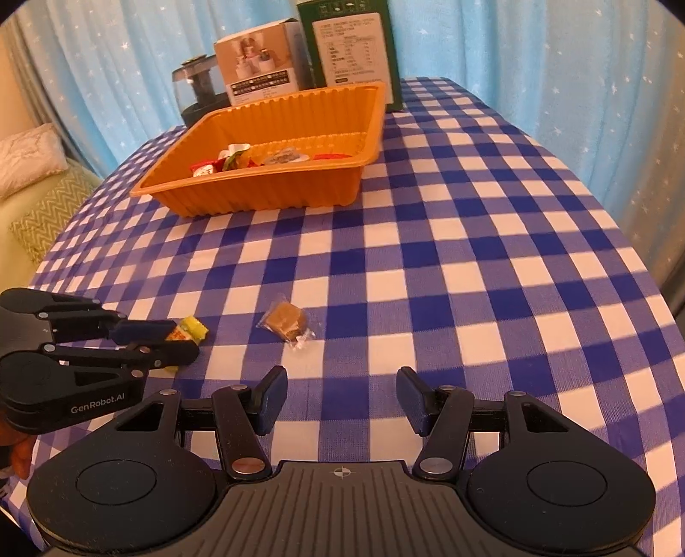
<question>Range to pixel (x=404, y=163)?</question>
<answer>About 329 mm.</answer>
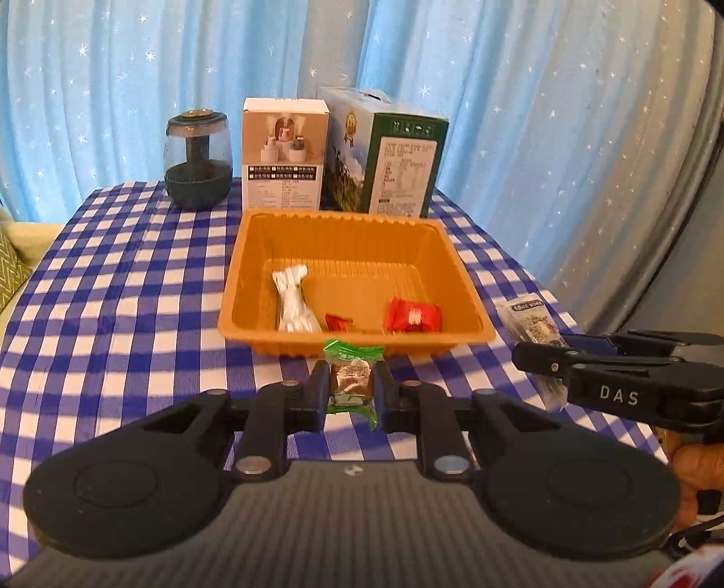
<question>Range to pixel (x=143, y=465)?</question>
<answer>About 52 mm.</answer>
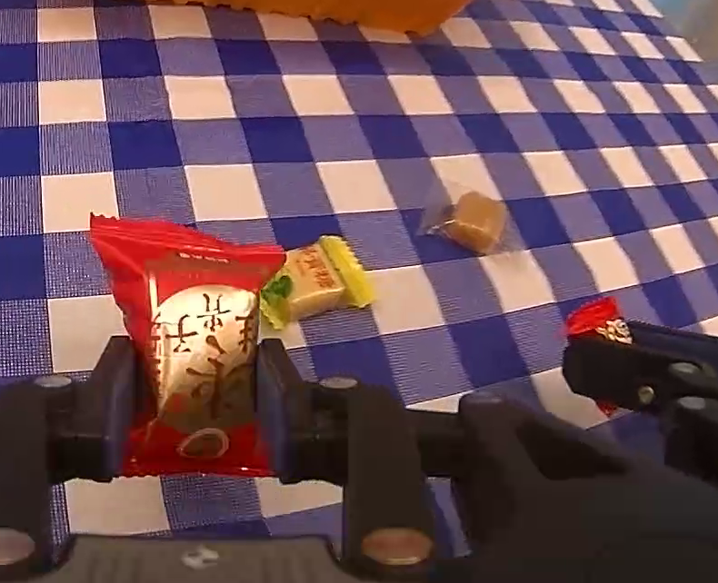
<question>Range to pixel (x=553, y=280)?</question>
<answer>About 288 mm.</answer>
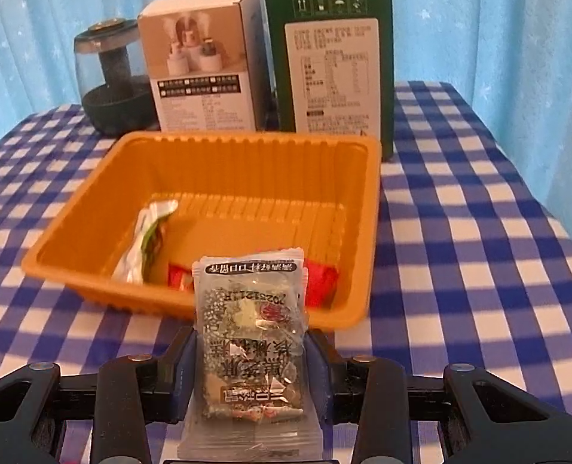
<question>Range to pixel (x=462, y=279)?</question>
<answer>About 362 mm.</answer>
